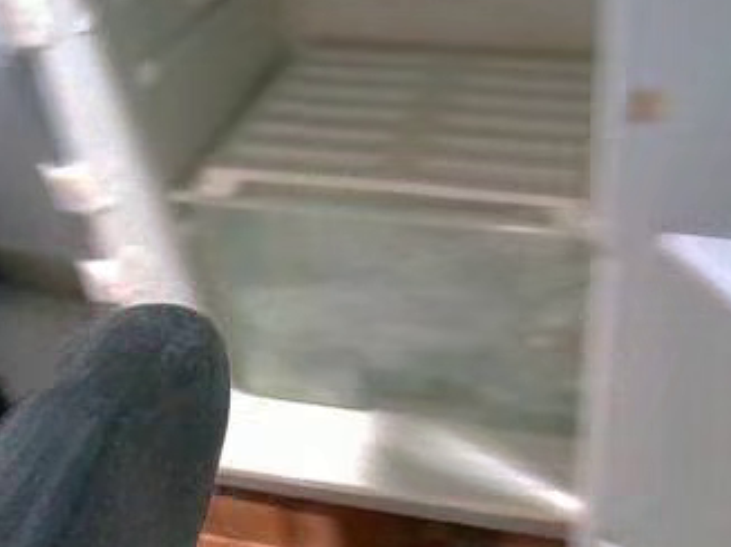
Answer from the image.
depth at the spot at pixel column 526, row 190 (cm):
64.6
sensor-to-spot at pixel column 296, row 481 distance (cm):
77.7
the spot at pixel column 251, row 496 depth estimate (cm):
82.3
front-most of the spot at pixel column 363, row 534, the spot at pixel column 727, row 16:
spot at pixel column 727, row 16
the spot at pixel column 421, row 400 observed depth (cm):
80.0
